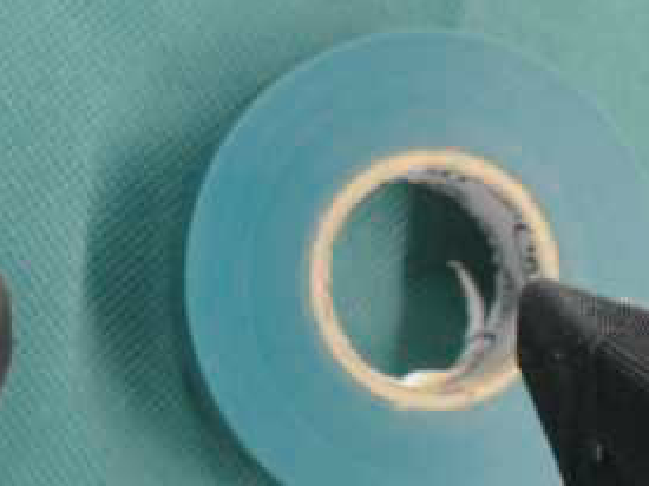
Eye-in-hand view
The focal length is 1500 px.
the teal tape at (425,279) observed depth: 23cm
